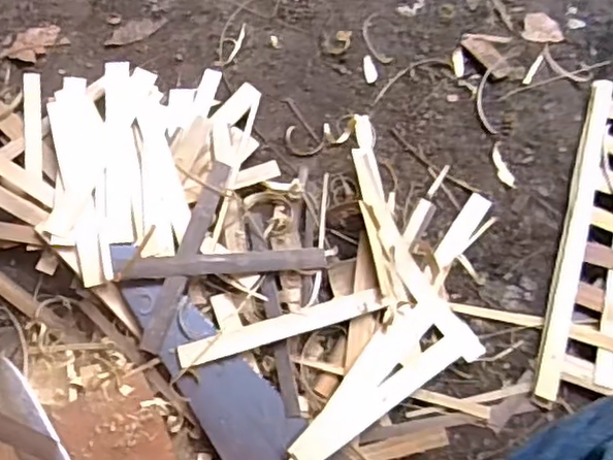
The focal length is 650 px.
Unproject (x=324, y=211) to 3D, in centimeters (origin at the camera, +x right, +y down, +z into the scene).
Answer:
(1.7, -2.0, 73.4)

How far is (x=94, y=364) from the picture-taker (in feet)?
2.136

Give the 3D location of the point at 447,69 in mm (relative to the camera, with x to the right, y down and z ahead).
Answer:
(173, -204, 876)

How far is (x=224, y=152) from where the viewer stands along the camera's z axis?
0.753 meters

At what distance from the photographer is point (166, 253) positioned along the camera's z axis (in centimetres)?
67.7

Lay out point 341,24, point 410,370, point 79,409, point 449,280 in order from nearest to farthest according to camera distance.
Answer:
point 79,409, point 410,370, point 449,280, point 341,24

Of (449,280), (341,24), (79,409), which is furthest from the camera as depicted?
(341,24)

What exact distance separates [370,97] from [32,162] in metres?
0.415

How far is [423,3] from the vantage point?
0.893 m

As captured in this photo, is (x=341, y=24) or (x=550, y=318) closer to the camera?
(x=550, y=318)

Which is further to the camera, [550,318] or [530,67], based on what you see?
[530,67]

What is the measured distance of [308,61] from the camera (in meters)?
0.828

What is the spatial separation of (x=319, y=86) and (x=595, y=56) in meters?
0.356

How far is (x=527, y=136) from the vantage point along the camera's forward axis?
0.839 meters

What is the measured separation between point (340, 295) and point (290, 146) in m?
0.187

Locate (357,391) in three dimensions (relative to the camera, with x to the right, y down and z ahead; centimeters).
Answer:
(4.7, 16.0, 66.8)

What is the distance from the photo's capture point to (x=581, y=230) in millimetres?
781

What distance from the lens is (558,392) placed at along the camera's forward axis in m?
0.715

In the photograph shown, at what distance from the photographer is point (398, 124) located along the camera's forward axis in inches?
32.50

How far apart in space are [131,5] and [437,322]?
536mm

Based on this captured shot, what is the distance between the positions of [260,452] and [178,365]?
113 mm

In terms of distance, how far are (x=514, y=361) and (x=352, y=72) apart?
0.382 m

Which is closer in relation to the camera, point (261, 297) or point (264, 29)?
point (261, 297)
